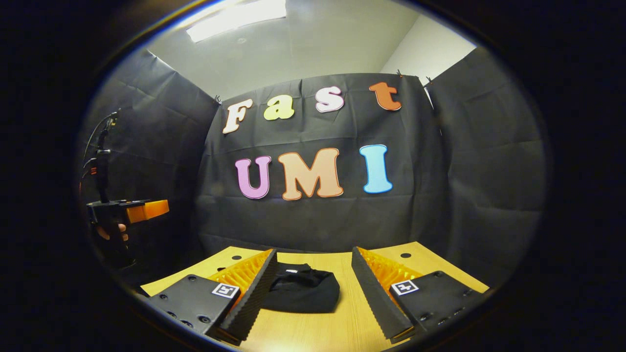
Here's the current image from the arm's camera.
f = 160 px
From where this photo was taken, how far away is the spot at (286, 90)?
[a] 342 mm
[b] 203 mm
[c] 577 mm
[d] 973 mm
d
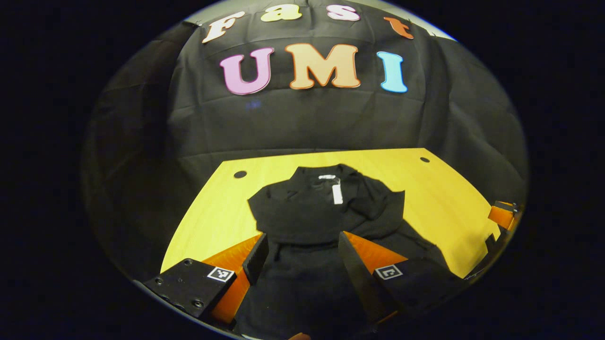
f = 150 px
From where this photo was taken, how far away is the white neck label at pixel (335, 193)?
[a] 280 mm
[b] 393 mm
b
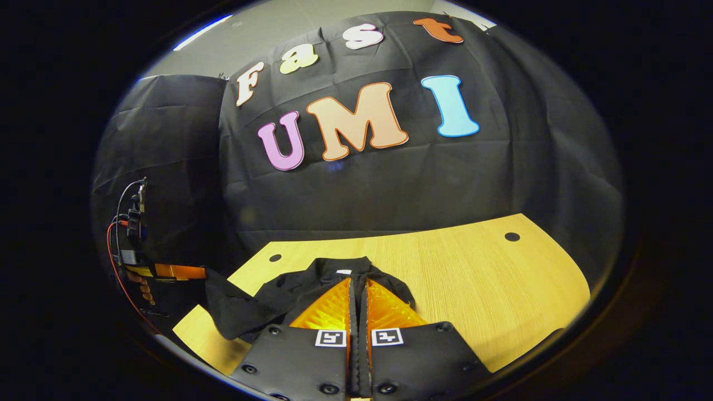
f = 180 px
From where this photo was taken, how far away is the garment at pixel (290, 290)?
[a] 52 mm
[b] 107 mm
[c] 219 mm
[d] 447 mm
d
